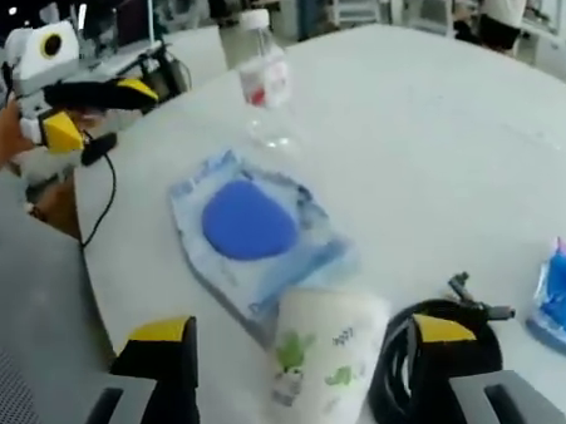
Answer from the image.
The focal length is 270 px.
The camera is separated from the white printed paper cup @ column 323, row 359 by 5 in.
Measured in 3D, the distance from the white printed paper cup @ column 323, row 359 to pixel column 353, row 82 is 19 in.
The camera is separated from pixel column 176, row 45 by 62 in.
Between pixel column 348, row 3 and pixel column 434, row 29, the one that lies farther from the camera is pixel column 348, row 3.
